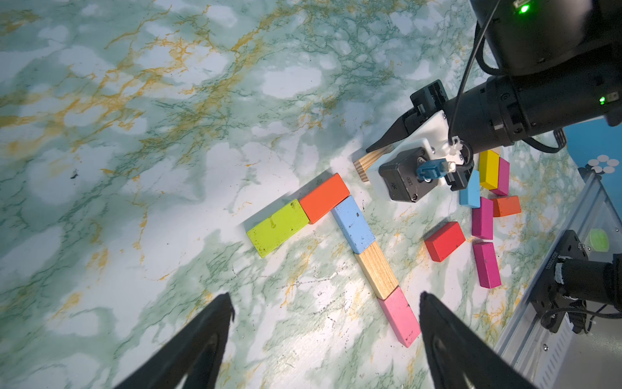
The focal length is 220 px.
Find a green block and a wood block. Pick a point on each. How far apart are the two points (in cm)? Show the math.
Green block: at (275, 230), depth ≈ 22.5 cm
Wood block: at (372, 261), depth ≈ 26.2 cm
Gap across the image ≈ 11.7 cm
Depth gap = 26.2 - 22.5 = 3.7 cm
Straight-line distance = √(gap across the image² + depth gap²) = √(11.7² + 3.7²) = 12.3 cm
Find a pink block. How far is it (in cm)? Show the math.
Pixel: (396, 307)
Opposite edges: (389, 295), (413, 341)
Size in pixels = √((413 - 389)² + (341 - 295)²) = 52 px
Actual size ≈ 5.8 cm
Depth = focal length · actual size / size in pixels = 220 · 5.8 / 52 = 24.5 cm
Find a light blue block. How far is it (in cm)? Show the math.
Pixel: (346, 212)
Opposite edges: (341, 202), (366, 248)
Size in pixels = √((366 - 341)² + (248 - 202)²) = 52 px
Actual size ≈ 5.9 cm
Depth = focal length · actual size / size in pixels = 220 · 5.9 / 52 = 25.0 cm
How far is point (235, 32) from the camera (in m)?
0.263
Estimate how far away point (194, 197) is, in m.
0.217
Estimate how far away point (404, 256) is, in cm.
29.7
